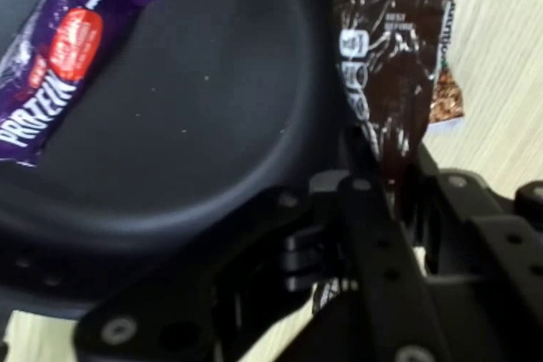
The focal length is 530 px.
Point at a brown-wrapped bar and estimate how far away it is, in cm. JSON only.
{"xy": [395, 46], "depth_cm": 13.3}
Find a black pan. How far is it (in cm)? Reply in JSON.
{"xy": [223, 67], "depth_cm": 28.7}
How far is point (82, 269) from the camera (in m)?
0.313
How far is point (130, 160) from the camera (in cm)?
31.7
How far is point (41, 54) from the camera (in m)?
0.251
